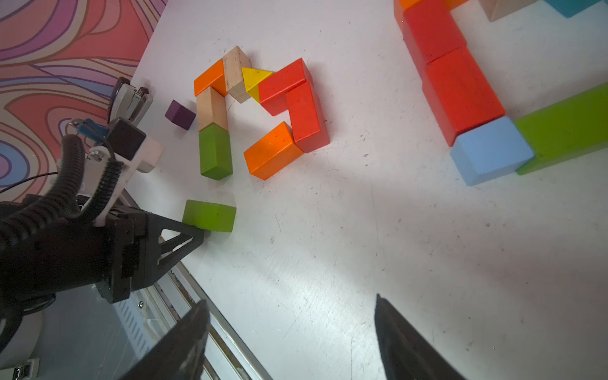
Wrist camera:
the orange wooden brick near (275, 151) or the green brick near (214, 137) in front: orange wooden brick
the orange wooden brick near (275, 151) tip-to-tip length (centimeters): 5.9
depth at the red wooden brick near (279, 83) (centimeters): 24.5
